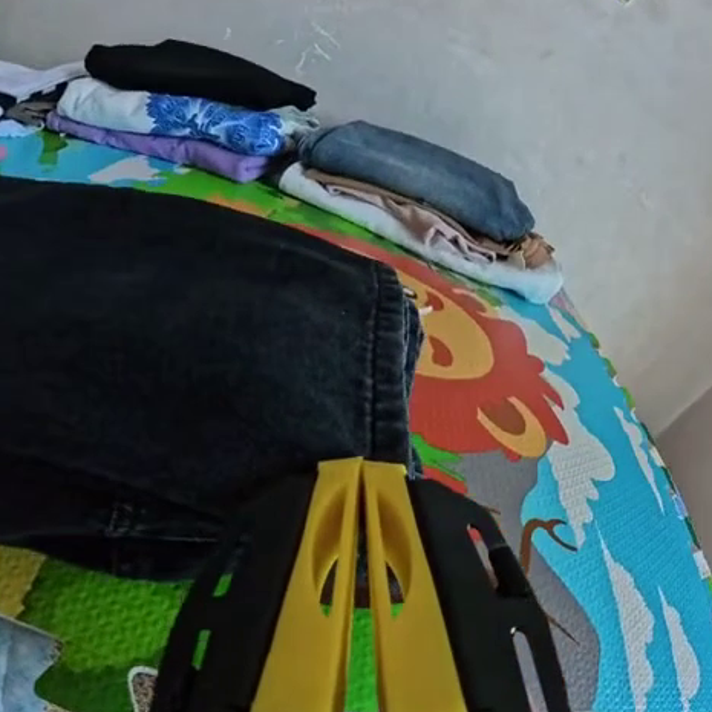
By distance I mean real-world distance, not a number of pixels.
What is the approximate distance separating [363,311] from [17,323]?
0.826 ft

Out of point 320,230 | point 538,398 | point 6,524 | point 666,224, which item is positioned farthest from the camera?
point 666,224

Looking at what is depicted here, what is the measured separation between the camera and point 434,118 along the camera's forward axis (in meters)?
1.114

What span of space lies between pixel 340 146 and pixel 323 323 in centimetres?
61.5

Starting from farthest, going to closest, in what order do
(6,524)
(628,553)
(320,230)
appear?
(320,230), (628,553), (6,524)

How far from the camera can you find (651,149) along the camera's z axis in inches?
42.00

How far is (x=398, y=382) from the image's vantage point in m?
0.284

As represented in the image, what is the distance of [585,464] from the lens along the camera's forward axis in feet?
1.540

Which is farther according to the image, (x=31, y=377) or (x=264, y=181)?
(x=264, y=181)

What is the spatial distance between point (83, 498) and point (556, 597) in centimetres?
35.4

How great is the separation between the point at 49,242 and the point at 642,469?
0.751 m

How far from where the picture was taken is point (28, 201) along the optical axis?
14.64 inches

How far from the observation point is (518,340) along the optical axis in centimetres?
67.3

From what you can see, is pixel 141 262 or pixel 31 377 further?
pixel 141 262

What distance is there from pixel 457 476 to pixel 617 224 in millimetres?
1253

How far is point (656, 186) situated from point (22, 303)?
1.529 metres

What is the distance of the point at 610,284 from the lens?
1.342 metres

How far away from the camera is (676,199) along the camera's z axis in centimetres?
113.9

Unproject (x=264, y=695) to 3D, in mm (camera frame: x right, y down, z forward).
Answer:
(-15, 51, 51)

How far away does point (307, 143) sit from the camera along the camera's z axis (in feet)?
2.614

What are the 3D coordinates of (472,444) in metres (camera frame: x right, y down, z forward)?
(0.116, 0.085, 0.411)

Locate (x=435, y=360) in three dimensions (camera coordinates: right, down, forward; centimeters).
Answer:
(9.4, 0.3, 51.2)

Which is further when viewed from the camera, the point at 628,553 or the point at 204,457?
the point at 628,553
